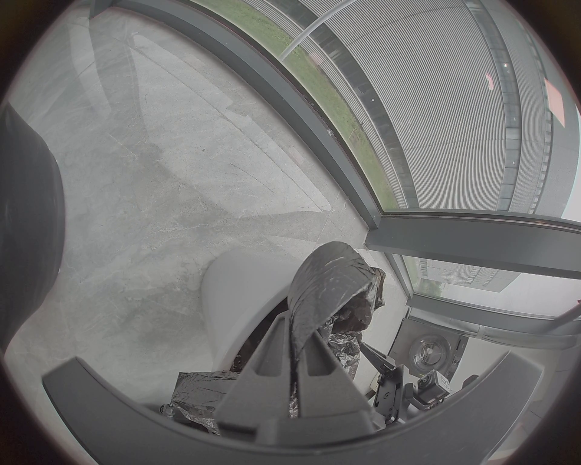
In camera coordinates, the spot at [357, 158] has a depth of 17.8 inches.
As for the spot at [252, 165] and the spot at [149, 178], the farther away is the spot at [252, 165].
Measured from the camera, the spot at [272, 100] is 11.8 inches away.
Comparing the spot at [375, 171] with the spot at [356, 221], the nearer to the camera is the spot at [375, 171].
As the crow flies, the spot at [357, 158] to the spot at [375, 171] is 3.1 inches.
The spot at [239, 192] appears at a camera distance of 12.1 inches.
